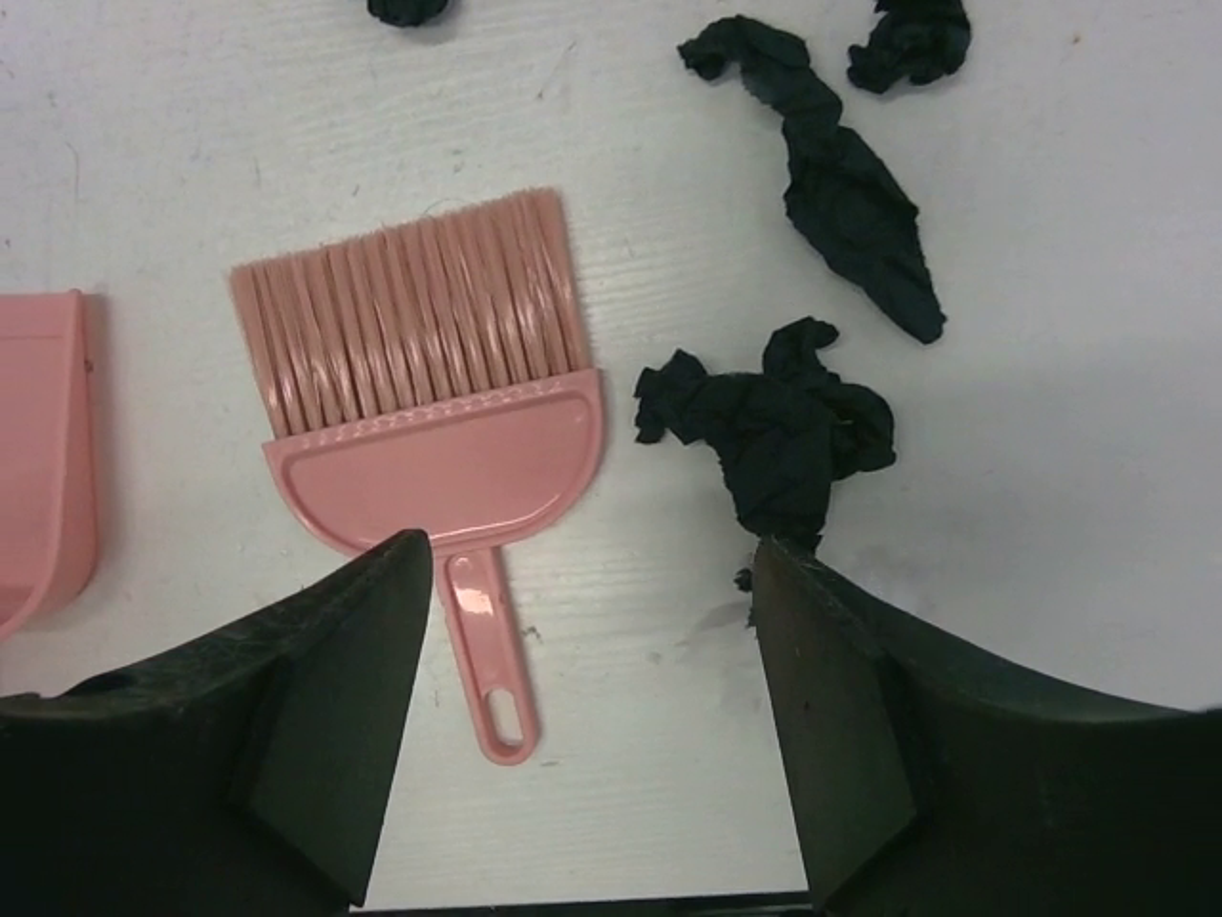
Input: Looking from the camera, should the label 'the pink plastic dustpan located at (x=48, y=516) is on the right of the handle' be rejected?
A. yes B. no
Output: A. yes
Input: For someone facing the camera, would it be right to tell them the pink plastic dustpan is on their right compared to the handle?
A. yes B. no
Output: A. yes
